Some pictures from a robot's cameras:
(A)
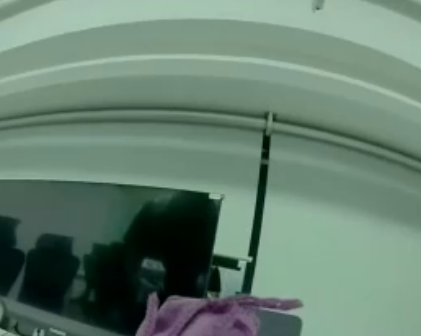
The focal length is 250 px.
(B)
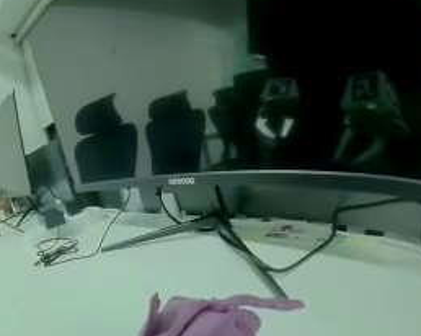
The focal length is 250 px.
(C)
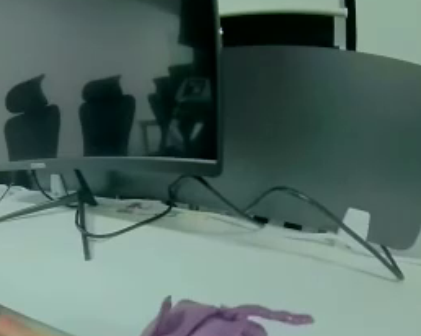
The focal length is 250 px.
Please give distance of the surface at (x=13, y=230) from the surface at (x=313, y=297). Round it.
48 centimetres
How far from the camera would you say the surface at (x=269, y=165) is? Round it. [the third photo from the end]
102 centimetres
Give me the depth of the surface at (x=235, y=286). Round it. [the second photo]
26 centimetres
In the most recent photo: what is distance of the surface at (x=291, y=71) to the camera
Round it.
33 centimetres
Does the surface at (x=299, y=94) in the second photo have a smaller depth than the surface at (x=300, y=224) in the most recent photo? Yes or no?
yes
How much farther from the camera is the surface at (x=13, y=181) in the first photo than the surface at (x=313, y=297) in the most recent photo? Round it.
32 centimetres
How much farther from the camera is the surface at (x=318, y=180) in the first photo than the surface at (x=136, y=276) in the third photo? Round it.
76 centimetres
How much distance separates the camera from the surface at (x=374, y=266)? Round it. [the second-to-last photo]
27 centimetres
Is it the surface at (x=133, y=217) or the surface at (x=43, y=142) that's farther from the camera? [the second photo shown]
the surface at (x=43, y=142)
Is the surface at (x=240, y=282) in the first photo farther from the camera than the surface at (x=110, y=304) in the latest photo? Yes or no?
yes
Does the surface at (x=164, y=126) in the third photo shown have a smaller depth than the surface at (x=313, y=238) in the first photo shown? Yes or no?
yes
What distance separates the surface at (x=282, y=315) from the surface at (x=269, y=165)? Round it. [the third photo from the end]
62 centimetres
